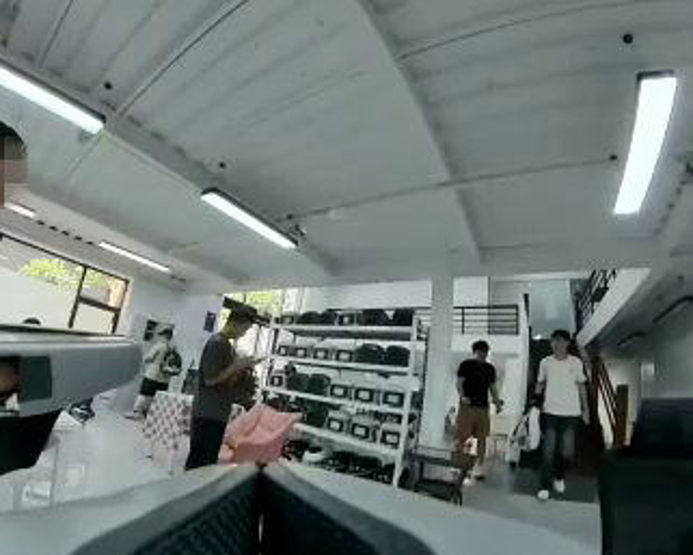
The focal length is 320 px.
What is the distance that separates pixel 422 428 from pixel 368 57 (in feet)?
10.682

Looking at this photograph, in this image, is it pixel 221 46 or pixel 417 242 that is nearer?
pixel 221 46

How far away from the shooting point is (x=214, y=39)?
152.5 centimetres

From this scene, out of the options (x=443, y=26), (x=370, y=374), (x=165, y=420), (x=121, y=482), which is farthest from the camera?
(x=370, y=374)

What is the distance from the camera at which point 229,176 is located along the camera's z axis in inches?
109.10

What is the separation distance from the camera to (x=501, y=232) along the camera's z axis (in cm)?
330.4

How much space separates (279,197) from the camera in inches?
121.41

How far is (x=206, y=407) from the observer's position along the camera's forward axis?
6.037 ft

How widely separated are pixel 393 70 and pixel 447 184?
3.369 ft

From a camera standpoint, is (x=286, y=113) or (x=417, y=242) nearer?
(x=286, y=113)

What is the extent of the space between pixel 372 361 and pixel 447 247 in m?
1.520

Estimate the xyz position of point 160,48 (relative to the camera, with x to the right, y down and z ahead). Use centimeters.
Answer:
(-101.0, -139.4, 152.2)

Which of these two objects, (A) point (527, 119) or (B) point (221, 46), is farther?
(A) point (527, 119)

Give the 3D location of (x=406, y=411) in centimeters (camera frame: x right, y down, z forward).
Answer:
(60.2, 124.3, 298.8)

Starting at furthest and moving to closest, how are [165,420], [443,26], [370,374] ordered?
[370,374], [165,420], [443,26]

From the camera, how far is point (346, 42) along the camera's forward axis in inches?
62.51

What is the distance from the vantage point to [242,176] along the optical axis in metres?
2.767

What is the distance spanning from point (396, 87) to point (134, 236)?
12.490 feet

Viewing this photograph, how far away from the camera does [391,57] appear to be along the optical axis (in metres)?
1.489

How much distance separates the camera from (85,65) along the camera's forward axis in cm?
151.3

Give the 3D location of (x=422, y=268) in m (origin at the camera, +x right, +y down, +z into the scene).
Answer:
(0.882, -0.104, 3.894)

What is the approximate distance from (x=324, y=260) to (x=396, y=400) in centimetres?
192.6

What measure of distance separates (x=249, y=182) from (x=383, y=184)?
1.190m
